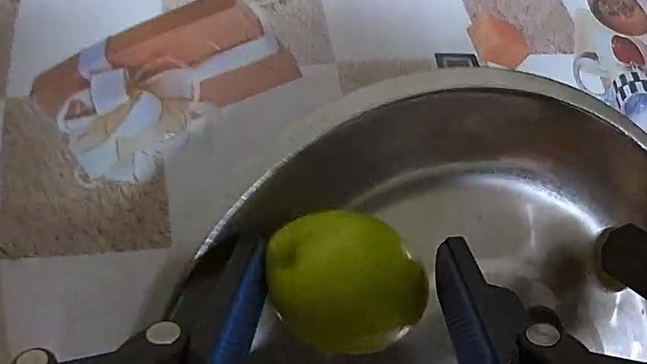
What's the depth of the steel bowl near (x=489, y=94) in this frame?
A. 59.3 cm
B. 7.7 cm
C. 15.2 cm
D. 30.0 cm
C
For a two-finger grasp, how wide is the large green apple near (x=347, y=281)?
A. 14.7 cm
B. 7.3 cm
C. 3.7 cm
D. 1.8 cm
C
